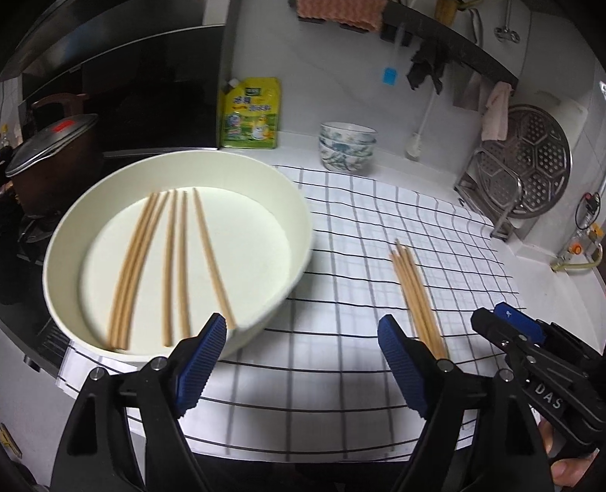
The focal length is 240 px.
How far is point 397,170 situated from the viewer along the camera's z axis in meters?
0.583

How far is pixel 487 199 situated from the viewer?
1.550 ft

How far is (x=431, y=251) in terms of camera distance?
1.169 feet

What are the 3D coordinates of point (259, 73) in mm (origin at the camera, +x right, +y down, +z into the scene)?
(-100, -398, 429)

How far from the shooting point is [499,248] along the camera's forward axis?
421 millimetres

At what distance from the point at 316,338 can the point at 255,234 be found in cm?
13.9

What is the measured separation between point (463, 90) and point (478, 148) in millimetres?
176

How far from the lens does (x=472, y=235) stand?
0.430 metres

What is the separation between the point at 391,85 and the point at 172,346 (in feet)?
2.063

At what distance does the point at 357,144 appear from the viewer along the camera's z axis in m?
0.415

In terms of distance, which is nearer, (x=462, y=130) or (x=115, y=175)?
(x=115, y=175)

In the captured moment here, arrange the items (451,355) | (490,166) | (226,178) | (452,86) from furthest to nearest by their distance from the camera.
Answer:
1. (490,166)
2. (452,86)
3. (226,178)
4. (451,355)

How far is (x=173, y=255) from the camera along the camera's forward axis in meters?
0.232

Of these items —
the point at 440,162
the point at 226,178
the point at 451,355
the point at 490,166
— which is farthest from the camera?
the point at 440,162

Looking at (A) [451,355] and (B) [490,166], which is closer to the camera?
(A) [451,355]

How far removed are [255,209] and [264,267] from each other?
3.90 inches

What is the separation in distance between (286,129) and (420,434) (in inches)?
24.34

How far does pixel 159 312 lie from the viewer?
0.596 ft

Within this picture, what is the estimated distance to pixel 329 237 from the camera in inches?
13.07

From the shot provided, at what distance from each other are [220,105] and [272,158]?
0.564 ft

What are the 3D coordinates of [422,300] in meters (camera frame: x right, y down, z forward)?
(0.151, 0.069, 0.267)

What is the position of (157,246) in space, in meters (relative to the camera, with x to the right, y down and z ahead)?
(-0.168, -0.001, 0.235)

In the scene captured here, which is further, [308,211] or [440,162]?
[440,162]
